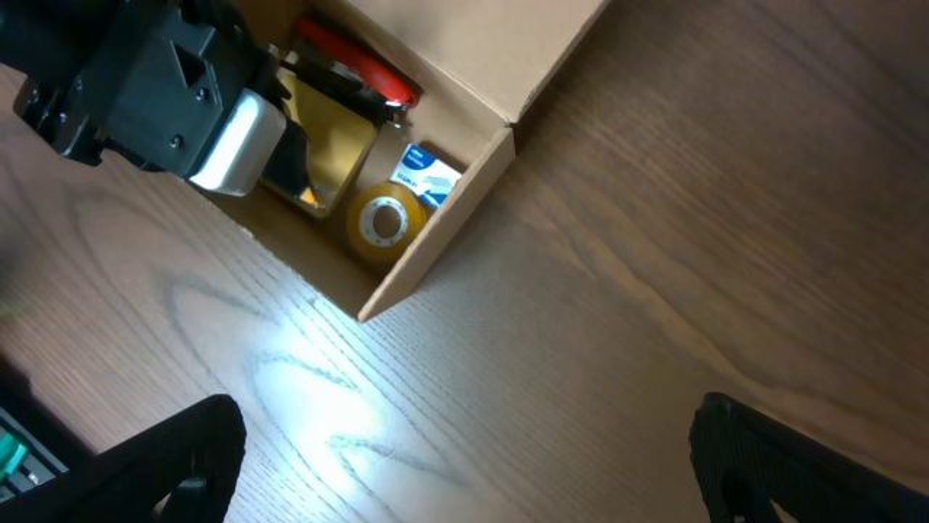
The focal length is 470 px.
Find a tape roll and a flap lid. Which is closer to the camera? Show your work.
Tape roll: pixel (385, 198), depth ≈ 33.4 cm
Flap lid: pixel (498, 42), depth ≈ 23.5 cm
Comparison: 23.5 < 33.4
Closer: flap lid
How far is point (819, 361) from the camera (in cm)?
31.8
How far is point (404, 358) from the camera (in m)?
0.36
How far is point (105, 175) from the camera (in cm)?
38.6
